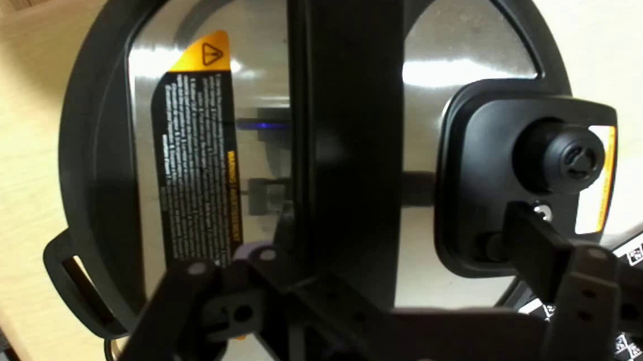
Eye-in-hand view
The point at column 494, row 58 is it farther from camera than the point at column 454, row 327?

yep

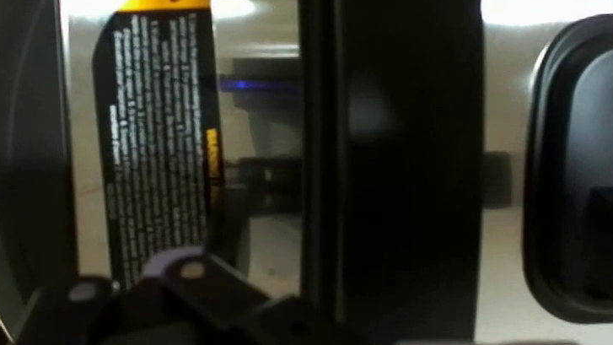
The point at column 598, row 208 is it farther from camera than the point at column 398, row 15?

yep

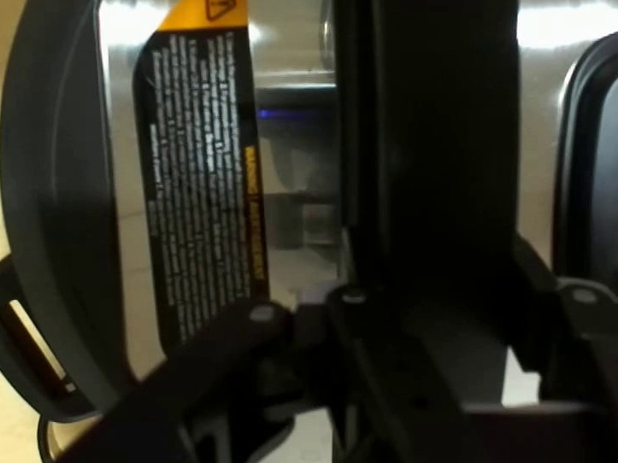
The point at column 374, row 38 is it farther from camera than the point at column 134, row 103?

nope

